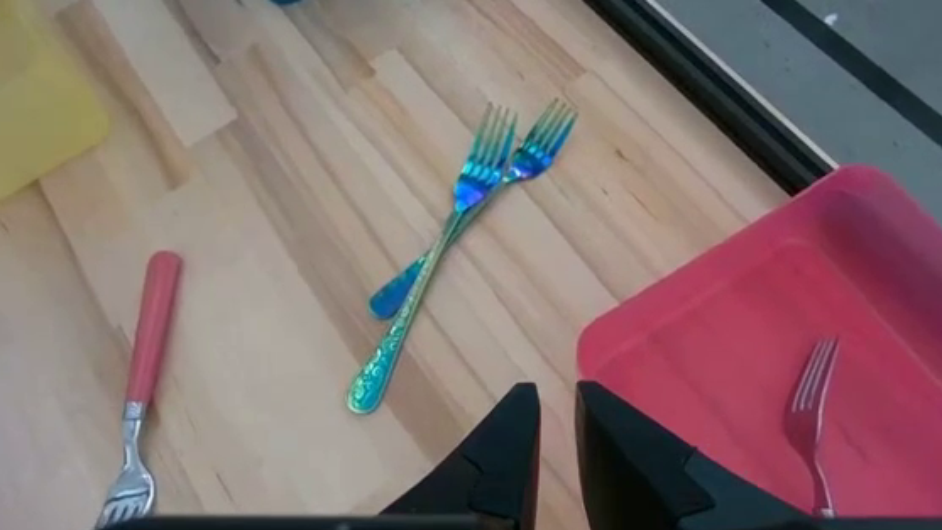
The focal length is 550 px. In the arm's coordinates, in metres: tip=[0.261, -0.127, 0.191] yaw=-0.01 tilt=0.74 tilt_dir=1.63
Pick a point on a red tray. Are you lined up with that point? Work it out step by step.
Red tray: at (920, 290)
Spot straight below the gripper: (551, 479)
Error right in the picture ≈ 0.194 m
Error up in the picture ≈ 0.091 m
Picture right, in the arm's axes = (cos(yaw), sin(yaw)) = (cos(-0.01), sin(-0.01)) = (1.000, -0.010)
Picture up, in the arm's axes = (-sin(yaw), cos(yaw)) = (0.010, 1.000)
Move = error right · picture right + error up · picture up = 0.194 · (1.000, -0.010) + 0.091 · (0.010, 1.000) = (0.195, 0.089) m
Target = tip + move = (0.261, -0.127) + (0.195, 0.089) = (0.456, -0.038) m
Distance to move = √(0.195² + 0.089²) = 0.214 m
Lined up (within 0.02 m)? 0.214 ≥ 0.02, so no
